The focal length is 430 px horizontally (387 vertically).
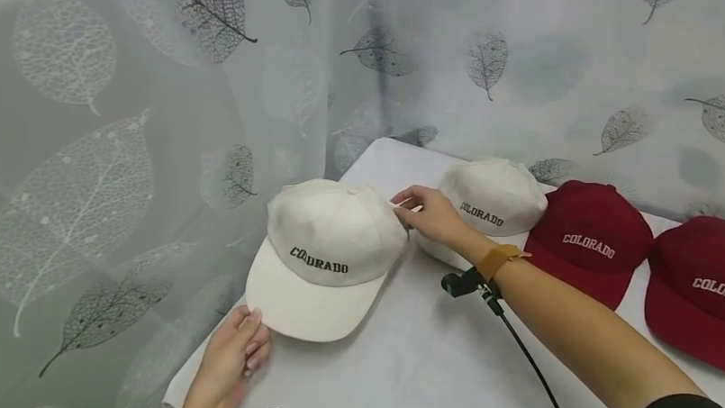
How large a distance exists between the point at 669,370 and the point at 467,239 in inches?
10.03

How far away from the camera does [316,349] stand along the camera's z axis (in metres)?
0.640

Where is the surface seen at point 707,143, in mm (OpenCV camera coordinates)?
(531, -103, 578)

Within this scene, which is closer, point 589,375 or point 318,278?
point 589,375

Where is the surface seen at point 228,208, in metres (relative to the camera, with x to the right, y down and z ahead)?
(-0.165, 0.004, 0.569)

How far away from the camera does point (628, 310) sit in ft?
1.963

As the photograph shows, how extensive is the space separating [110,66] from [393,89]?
0.542 m

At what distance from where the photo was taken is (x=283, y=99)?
591 millimetres

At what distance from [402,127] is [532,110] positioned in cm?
27.3

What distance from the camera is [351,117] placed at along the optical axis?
2.711 feet

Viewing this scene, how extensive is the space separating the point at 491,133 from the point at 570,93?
17.2cm

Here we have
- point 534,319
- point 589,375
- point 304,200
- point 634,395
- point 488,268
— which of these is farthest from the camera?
point 304,200

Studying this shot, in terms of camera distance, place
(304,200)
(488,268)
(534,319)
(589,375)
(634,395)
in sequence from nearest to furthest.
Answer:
(634,395) < (589,375) < (534,319) < (488,268) < (304,200)

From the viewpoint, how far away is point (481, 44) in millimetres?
645

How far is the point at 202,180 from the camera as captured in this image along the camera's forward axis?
19.32 inches

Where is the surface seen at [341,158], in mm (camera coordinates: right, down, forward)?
(-39, -102, 872)

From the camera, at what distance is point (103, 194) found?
385 millimetres

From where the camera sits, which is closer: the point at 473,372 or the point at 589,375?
the point at 589,375

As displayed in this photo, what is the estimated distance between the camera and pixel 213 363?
530 mm

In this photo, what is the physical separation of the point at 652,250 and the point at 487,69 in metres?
0.421

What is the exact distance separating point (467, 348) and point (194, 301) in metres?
0.368

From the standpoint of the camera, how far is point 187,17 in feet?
1.191

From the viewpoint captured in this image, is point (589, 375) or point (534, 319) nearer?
point (589, 375)
